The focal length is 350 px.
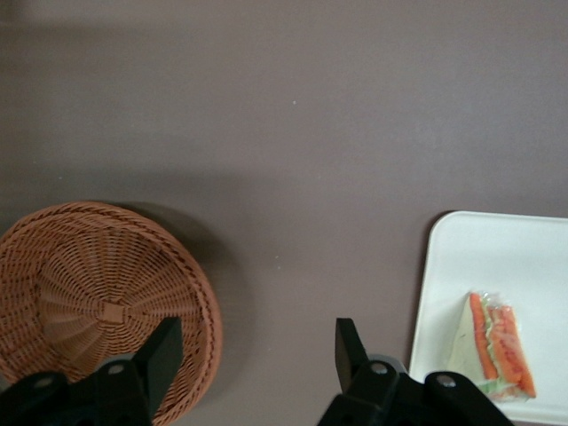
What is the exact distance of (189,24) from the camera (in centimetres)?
38.0

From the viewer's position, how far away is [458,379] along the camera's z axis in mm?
100

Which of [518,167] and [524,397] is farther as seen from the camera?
[518,167]

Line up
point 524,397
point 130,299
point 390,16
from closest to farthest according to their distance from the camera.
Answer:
point 524,397, point 390,16, point 130,299

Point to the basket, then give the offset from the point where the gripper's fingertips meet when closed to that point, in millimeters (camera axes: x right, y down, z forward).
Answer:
(98, 306), offset (-226, 60, 268)

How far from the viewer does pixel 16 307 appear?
425 mm

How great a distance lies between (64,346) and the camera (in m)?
0.450

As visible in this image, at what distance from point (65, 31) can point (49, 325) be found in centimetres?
36.1

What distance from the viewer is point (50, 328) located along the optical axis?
1.465ft

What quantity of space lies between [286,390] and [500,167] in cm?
38.7

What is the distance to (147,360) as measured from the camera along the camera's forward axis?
0.116m

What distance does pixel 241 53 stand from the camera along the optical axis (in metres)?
0.383

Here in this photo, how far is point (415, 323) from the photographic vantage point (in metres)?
0.432

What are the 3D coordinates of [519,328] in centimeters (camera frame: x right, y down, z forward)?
(28.9, 13.8, 42.4)

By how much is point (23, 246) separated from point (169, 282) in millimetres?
171

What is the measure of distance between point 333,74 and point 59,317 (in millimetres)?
454

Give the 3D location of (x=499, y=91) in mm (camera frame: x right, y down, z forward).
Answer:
(234, -138, 376)

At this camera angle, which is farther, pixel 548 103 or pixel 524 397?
pixel 548 103
